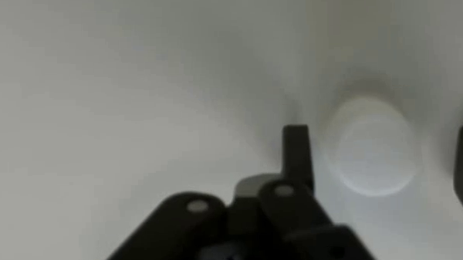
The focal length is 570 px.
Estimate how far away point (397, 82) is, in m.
0.162
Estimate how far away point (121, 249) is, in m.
0.104
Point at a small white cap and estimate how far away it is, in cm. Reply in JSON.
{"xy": [370, 141], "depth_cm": 16.1}
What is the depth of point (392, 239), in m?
0.172
